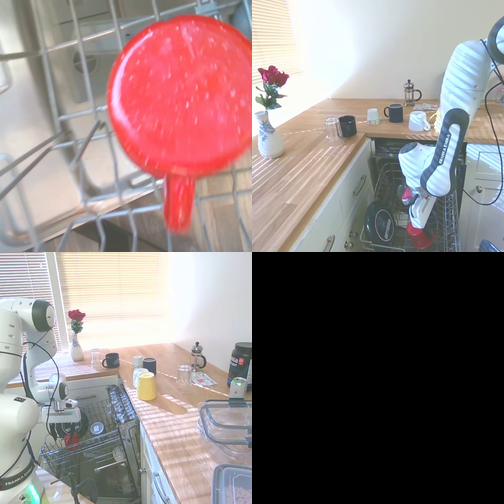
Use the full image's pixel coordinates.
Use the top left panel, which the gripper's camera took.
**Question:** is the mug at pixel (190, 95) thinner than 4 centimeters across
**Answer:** No.

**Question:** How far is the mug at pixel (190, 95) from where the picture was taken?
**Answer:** 0.160 meters from the camera.

